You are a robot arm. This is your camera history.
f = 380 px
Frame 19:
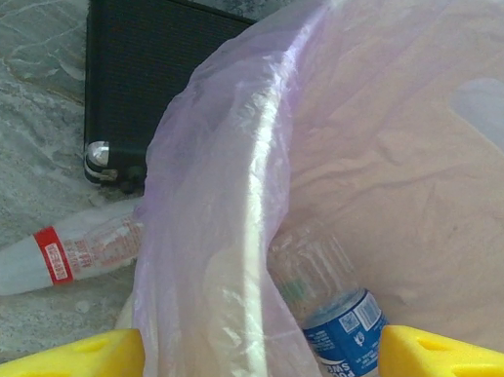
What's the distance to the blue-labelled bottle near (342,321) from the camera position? Depth: 10.9 in.
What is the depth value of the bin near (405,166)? The bin near (405,166) sits about 10.0 in away.
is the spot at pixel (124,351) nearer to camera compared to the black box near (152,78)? Yes.
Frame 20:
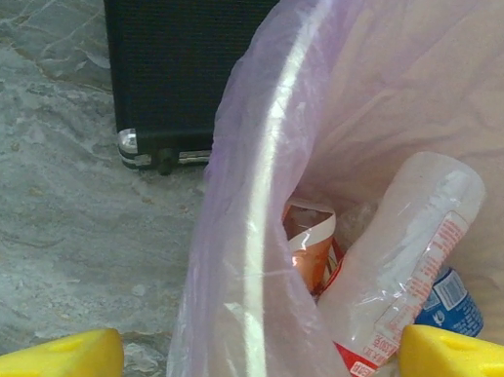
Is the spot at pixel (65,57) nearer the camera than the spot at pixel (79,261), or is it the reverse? The spot at pixel (79,261) is in front.
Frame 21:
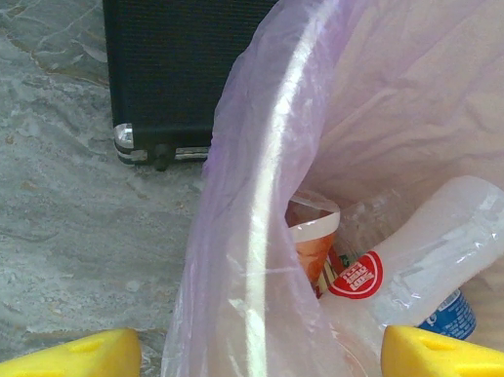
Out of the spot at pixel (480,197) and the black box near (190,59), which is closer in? Looks like the spot at pixel (480,197).
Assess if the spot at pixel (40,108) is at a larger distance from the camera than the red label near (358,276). Yes.
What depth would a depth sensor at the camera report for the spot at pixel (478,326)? Its depth is about 11.1 in.
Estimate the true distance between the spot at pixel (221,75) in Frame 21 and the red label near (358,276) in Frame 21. Around 8.5 in, point to point.
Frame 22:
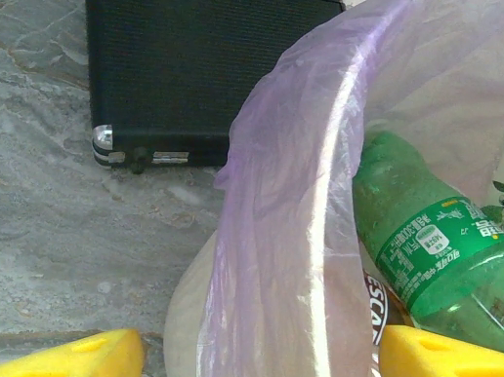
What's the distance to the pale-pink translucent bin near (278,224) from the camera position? 3.1 in or so.
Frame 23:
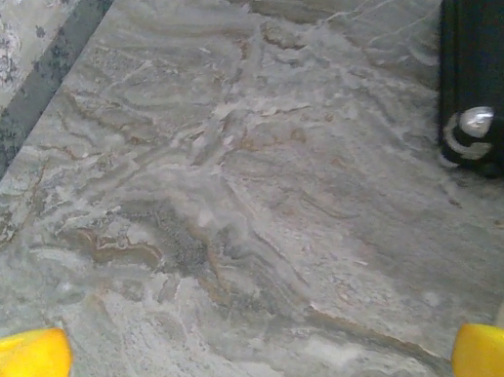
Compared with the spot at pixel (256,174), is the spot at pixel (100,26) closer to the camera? No.
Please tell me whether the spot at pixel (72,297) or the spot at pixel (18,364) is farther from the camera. The farther one is the spot at pixel (72,297).
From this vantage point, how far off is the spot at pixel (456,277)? The camera is 10.8 in from the spot at pixel (456,277).
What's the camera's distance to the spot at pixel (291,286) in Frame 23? About 10.9 in from the camera.
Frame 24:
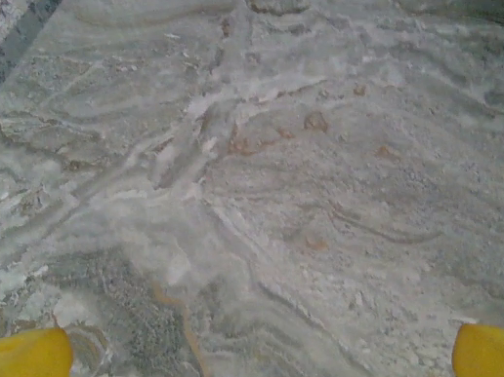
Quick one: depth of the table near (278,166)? It's roughly 8.0 in from the lens.
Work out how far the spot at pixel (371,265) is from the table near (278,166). Best guess: 2.8 in.
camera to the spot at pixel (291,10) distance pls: Maybe 10.9 in.
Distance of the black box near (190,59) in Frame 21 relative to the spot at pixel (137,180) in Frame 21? That's roughly 4.8 in.
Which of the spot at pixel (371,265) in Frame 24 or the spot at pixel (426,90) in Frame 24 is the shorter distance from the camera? It's the spot at pixel (371,265) in Frame 24.
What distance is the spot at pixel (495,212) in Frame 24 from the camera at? Depth: 6.7 in.
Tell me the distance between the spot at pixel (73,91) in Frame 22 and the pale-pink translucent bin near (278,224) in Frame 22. Approximately 14.4 in.
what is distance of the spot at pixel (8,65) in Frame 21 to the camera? 14.3 in, roughly.
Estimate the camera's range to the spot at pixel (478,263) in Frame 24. The camera is 6.2 in from the spot at pixel (478,263) in Frame 24.
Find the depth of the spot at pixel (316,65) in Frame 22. I'd estimate 3.8 in.
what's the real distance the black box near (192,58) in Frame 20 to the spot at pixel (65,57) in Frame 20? 5.5 in or so.
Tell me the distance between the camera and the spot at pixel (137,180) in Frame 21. Close to 14.2 in.
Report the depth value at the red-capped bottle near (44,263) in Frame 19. Maybe 11.2 in.
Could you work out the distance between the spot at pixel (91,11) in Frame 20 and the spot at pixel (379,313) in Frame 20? About 16.0 in, straight-line.
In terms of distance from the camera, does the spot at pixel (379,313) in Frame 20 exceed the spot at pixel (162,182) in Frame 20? No.
